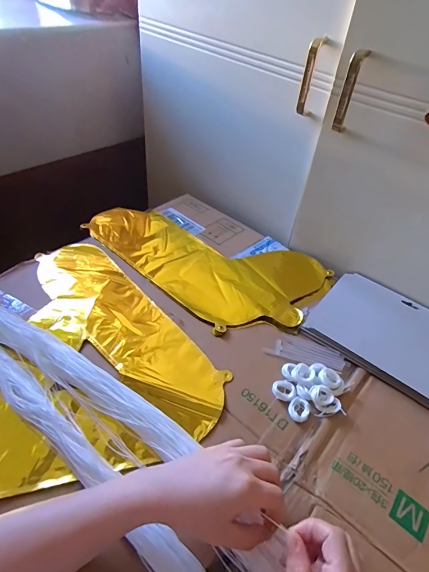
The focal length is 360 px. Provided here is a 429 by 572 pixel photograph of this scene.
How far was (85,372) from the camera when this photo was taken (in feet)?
1.42

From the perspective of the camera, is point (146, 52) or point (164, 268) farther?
point (146, 52)

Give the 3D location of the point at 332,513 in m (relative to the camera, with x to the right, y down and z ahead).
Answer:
(0.116, 0.223, 0.367)

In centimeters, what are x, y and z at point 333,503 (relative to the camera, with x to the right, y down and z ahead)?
(11.9, 21.8, 37.3)

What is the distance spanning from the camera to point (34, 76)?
83.7 centimetres

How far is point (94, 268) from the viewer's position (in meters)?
0.59

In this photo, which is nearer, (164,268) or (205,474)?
(205,474)

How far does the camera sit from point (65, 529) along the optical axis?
296 millimetres

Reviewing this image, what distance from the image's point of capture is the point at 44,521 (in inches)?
11.96

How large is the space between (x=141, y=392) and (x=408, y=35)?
69.7 centimetres

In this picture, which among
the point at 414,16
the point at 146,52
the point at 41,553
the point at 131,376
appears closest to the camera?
the point at 41,553

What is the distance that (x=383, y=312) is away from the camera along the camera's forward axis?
560mm

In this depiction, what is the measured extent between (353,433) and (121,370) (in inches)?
11.31

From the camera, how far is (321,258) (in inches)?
26.10

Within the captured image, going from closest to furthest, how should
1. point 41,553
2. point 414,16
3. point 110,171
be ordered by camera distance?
point 41,553 → point 414,16 → point 110,171

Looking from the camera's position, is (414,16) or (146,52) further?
(146,52)

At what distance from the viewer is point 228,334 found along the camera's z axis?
514mm

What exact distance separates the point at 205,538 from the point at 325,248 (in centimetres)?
48.5

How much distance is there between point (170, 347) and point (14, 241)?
0.66 meters

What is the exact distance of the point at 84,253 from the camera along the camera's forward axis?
60.4cm

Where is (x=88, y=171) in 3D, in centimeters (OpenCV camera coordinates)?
(-36.1, -33.1, 103.1)

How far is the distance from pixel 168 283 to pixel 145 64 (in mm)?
577

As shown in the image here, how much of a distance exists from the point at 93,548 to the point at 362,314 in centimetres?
44.0
